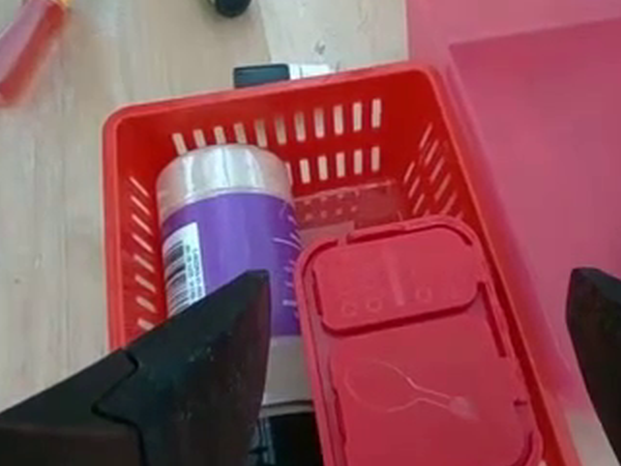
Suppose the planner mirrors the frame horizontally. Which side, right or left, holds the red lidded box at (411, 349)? left
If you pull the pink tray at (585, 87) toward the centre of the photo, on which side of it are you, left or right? left
